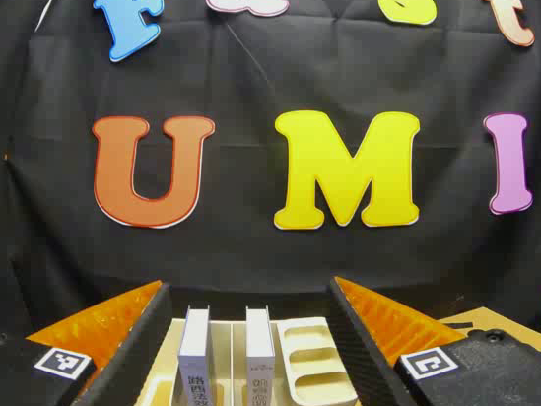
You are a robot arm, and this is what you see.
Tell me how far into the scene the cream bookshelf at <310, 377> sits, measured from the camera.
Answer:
Around 390 mm.
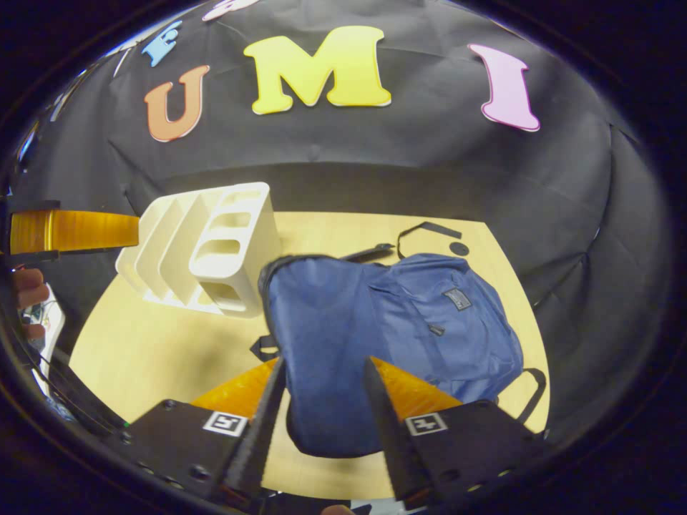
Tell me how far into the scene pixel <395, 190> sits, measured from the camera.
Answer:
Around 626 mm.
